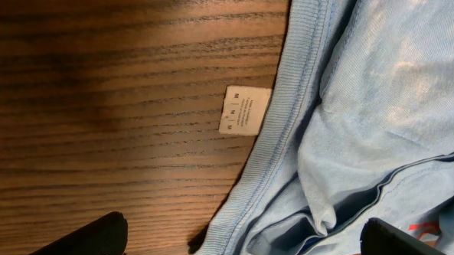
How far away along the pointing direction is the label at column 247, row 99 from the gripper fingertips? 5.1cm
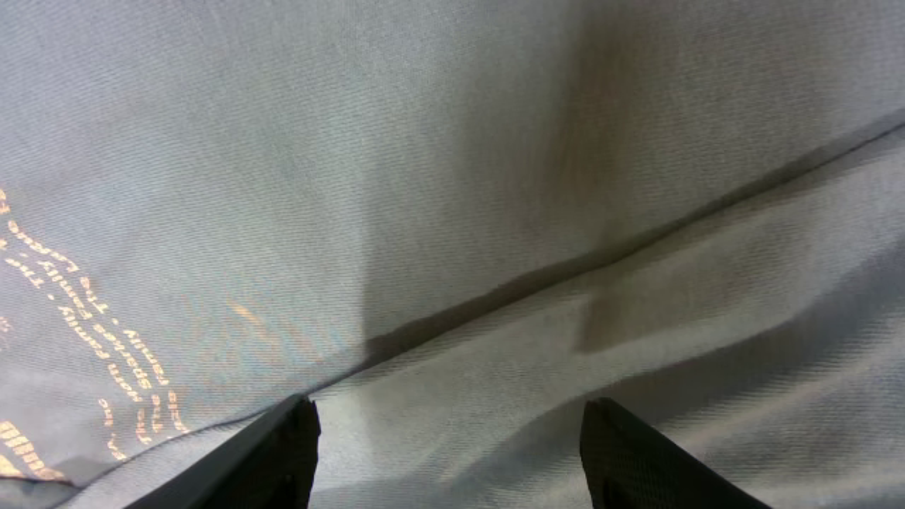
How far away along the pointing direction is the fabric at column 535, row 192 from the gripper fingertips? 2.4cm
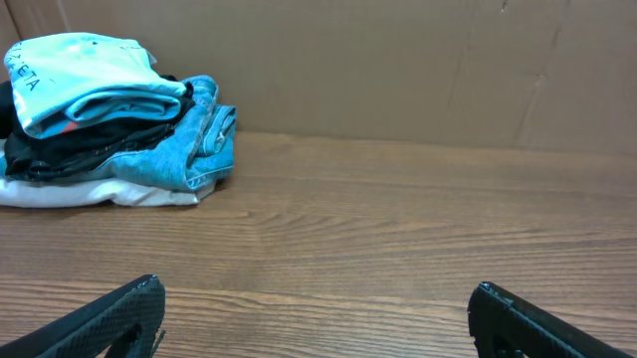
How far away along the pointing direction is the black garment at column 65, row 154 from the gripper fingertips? 25.2cm
